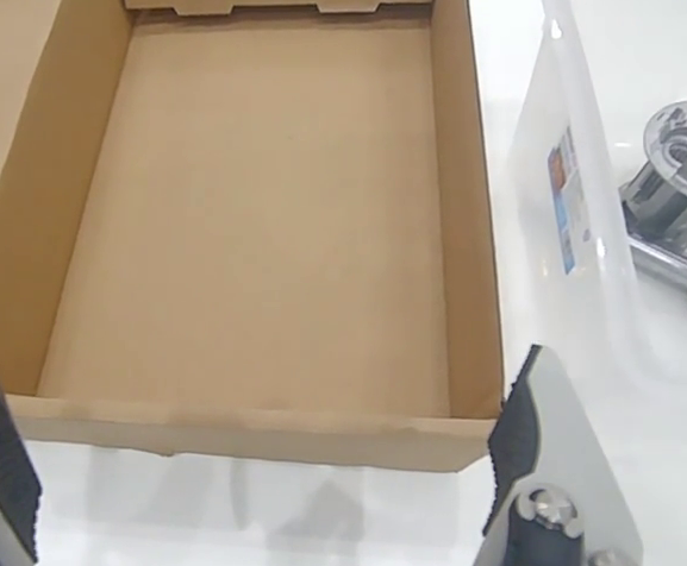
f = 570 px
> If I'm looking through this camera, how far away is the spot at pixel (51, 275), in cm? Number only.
28.4
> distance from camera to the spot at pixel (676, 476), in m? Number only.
0.273
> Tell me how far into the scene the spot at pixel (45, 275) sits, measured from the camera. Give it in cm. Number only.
27.7
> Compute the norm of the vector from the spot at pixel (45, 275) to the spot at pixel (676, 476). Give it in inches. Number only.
12.3
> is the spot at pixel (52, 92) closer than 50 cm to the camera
yep
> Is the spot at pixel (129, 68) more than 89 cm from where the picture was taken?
nope
